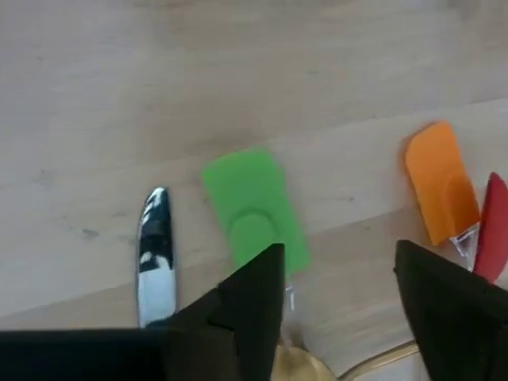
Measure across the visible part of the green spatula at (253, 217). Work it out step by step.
Actual size ≈ 3.0 cm
Endpoints: (222, 228), (290, 205)
Size in the image = sqrt((290 - 222)^2 + (228 - 205)^2) = 72 px
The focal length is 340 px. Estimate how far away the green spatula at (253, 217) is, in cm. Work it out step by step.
Depth = focal length * actual size / size in the image = 340 * 3.0 / 72 = 14.2 cm
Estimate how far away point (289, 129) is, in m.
0.149
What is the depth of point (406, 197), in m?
0.173
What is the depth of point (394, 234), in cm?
17.4
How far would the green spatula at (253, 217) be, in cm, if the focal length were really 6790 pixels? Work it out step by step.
Depth = focal length * actual size / size in the image = 6790 * 3.0 / 72 = 282.9 cm
